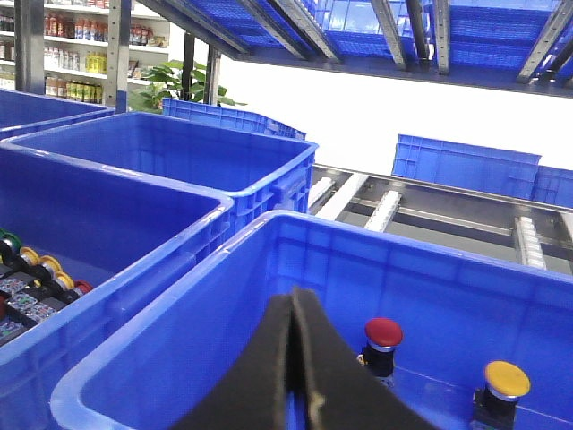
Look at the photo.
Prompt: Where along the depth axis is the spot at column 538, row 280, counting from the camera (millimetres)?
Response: 384 mm

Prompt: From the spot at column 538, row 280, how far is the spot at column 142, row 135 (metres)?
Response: 0.73 m

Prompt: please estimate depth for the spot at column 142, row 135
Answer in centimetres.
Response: 87 cm

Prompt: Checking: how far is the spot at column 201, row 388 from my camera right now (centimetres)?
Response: 38 cm

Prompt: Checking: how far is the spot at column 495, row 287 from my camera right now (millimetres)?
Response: 400 mm

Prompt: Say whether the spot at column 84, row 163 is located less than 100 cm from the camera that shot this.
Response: yes

